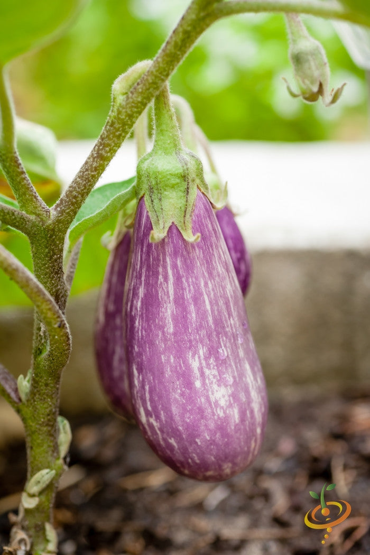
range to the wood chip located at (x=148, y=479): 19.7 in
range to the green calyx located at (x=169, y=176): 11.9 in
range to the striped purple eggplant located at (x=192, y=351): 12.0 in
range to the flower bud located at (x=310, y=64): 11.9 in
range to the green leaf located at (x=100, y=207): 12.6 in
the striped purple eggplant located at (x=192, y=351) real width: 1.6 in
